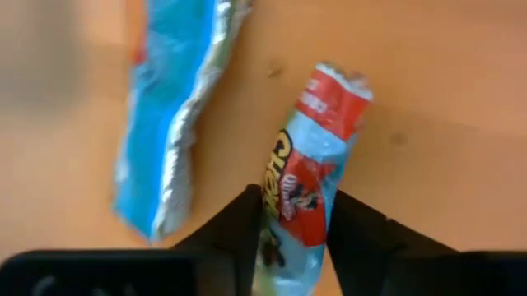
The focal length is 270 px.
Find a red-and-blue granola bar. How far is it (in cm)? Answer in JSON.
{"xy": [317, 156], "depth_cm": 8.1}
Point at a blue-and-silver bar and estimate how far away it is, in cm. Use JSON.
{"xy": [168, 107], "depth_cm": 9.7}
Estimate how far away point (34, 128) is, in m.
0.150
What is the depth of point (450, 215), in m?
0.111
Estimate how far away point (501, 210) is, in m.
0.106
